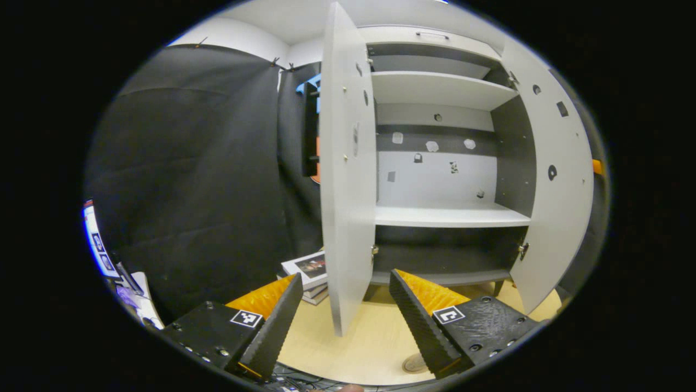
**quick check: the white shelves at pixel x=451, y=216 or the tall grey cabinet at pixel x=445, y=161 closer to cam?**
The white shelves is nearer.

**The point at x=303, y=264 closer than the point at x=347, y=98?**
No.

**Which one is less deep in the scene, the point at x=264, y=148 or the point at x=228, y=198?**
Should be the point at x=228, y=198.

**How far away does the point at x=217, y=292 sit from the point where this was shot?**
The camera is 58 cm from the point at x=217, y=292.

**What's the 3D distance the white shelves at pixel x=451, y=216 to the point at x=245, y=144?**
Around 90 cm, point to point.

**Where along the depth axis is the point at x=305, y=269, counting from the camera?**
It's about 52 cm away.

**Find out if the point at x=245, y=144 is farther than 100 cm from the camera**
No.

